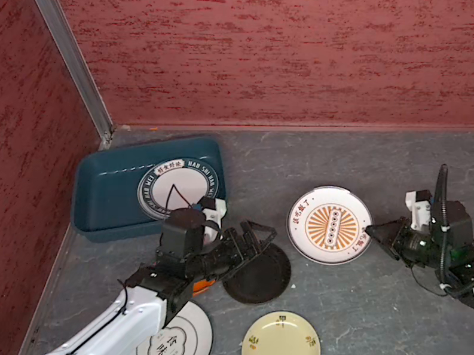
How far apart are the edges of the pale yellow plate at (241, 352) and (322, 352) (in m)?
0.158
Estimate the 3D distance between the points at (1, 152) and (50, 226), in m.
0.238
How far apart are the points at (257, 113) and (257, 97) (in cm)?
6.4
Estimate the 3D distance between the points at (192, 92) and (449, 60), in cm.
68.1
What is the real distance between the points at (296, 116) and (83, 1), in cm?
60.0
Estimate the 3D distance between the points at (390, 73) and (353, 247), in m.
0.504
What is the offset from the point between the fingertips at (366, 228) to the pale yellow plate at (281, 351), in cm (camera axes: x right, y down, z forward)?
-17.5, 23.3, -5.1
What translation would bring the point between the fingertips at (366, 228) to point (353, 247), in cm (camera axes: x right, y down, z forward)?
-3.0, 3.7, -1.7
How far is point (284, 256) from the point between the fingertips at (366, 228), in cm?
20.1
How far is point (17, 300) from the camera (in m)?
0.876
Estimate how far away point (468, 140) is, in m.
1.239
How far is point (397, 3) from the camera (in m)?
0.979
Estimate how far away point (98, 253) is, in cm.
98.5
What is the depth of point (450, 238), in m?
0.701
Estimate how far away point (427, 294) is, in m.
0.931
